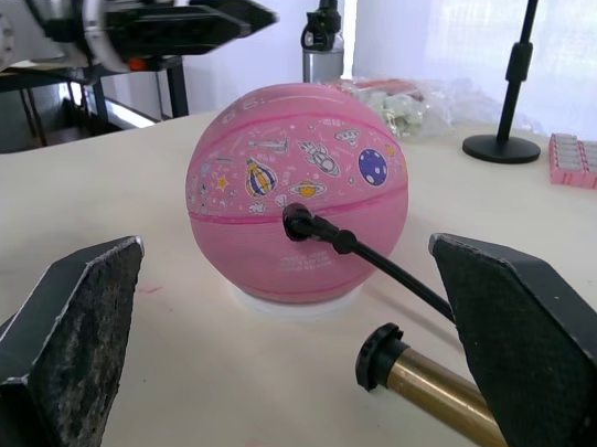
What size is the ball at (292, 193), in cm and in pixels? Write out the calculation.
Physical size ~ 15.7 cm
Opposite edges: (185, 193), (407, 193)
Size in the image = 407 - 185 = 222 px
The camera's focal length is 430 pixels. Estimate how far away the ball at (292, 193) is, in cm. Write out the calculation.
Depth = focal length * physical size / size in the image = 430 * 15.7 / 222 = 30.4 cm
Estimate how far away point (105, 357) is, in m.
0.076
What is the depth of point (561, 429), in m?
0.062
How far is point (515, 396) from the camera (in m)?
0.072
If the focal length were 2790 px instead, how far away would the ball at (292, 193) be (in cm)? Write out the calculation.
Depth = focal length * physical size / size in the image = 2790 * 15.7 / 222 = 197.3 cm
